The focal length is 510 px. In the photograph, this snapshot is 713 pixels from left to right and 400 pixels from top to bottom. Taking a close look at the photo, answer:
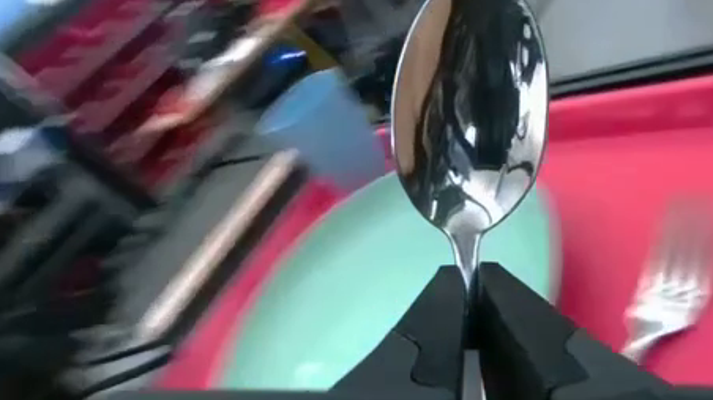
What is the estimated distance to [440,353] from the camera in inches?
2.59

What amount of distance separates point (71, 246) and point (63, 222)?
0.149 meters

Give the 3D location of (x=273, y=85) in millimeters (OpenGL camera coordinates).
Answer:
(-479, 675, -3073)

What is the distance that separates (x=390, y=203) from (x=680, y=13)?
2.044 meters

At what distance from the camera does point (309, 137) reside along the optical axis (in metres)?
0.420

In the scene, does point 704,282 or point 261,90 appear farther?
point 261,90

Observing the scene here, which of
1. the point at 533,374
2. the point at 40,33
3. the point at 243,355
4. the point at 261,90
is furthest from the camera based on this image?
the point at 40,33

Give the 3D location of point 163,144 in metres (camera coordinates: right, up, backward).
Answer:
(-1.308, 0.384, -3.640)

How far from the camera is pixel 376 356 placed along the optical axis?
0.217 ft

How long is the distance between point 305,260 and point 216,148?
3.493 meters

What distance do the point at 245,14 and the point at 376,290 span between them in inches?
96.03

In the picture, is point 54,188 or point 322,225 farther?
point 54,188

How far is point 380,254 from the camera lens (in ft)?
1.201

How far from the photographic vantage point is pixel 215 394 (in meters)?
0.037

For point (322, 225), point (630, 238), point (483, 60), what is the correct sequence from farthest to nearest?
point (322, 225) > point (630, 238) > point (483, 60)

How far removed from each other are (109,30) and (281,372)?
12.856 ft

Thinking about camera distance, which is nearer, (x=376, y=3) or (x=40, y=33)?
(x=376, y=3)

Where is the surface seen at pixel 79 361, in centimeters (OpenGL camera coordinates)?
(-22.7, -13.4, -44.6)

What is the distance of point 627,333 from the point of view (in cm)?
21.4

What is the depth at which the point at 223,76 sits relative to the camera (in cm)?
223.4

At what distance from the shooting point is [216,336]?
44.4 centimetres

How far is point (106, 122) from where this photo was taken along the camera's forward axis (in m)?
3.522

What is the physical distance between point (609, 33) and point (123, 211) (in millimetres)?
2952
